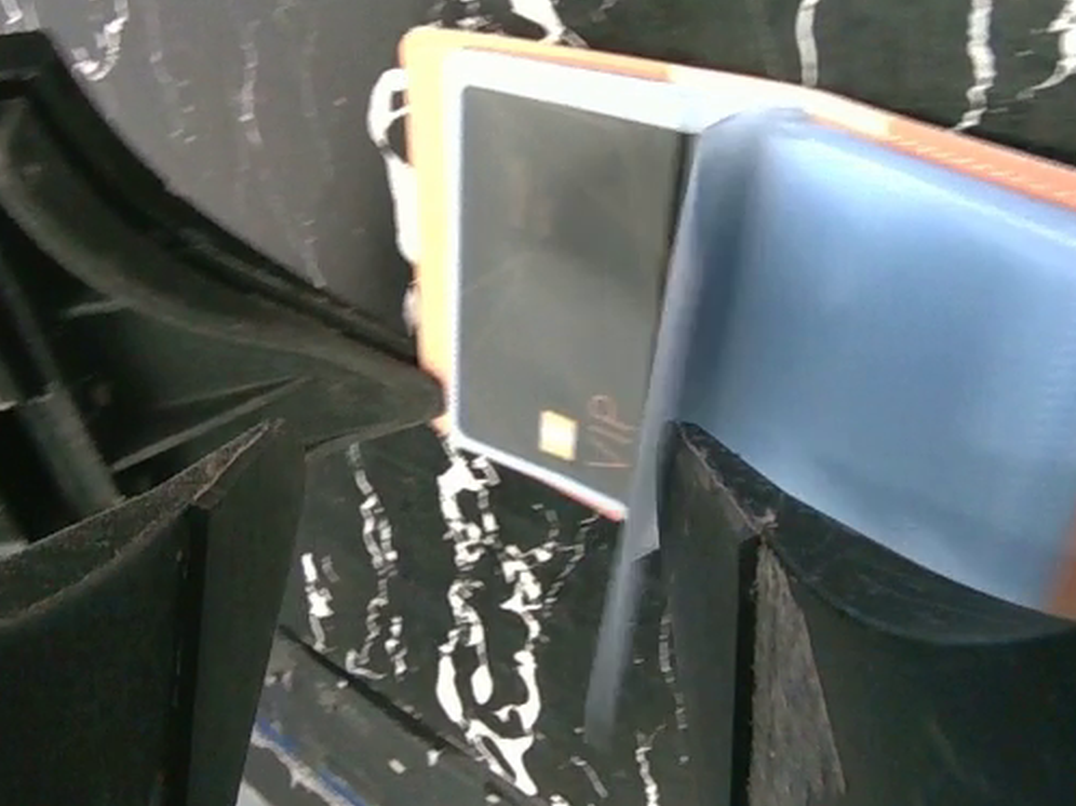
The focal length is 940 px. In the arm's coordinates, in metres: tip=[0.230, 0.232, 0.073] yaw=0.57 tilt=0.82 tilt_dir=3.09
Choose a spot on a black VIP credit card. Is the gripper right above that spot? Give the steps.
Black VIP credit card: pixel (569, 173)
Going straight down, the gripper lands at: (646, 339)
Gap right in the picture ~ -0.017 m
Gap up in the picture ~ 0.030 m
Picture right, in the arm's axes = (cos(yaw), sin(yaw)) = (cos(0.57), sin(0.57)) = (0.842, 0.540)
Picture up, in the arm's axes = (-sin(yaw), cos(yaw)) = (-0.540, 0.842)
Move = gap right * picture right + gap up * picture up = -0.017 * (0.842, 0.540) + 0.030 * (-0.540, 0.842) = (-0.031, 0.016) m
Goal = tip + move = (0.230, 0.232) + (-0.031, 0.016) = (0.199, 0.248) m
Length of the move = sqrt((-0.031)**2 + 0.016**2) = 0.035 m
Lined up (within 0.02 m)? 0.035 >= 0.02, so no
